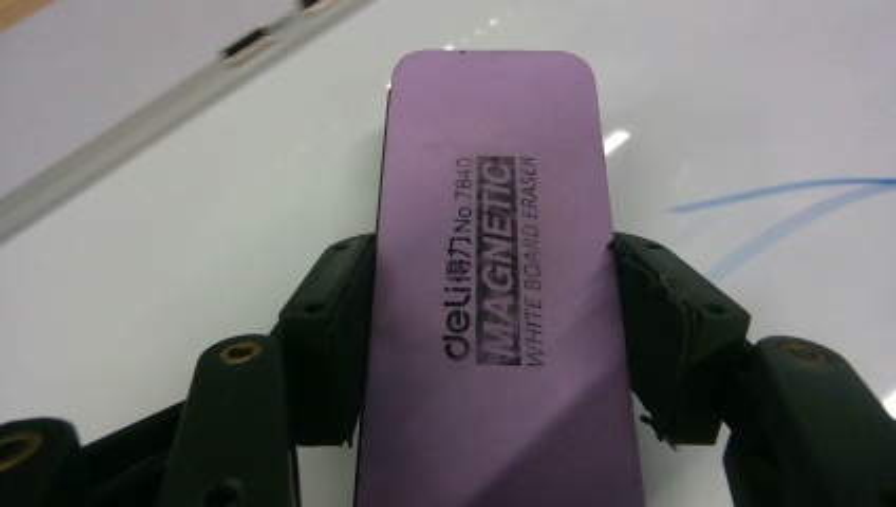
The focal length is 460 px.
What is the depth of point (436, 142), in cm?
9.4
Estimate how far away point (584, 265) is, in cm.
8.5
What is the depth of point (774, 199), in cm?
12.4
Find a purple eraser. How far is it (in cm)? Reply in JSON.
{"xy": [499, 423], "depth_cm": 7.6}
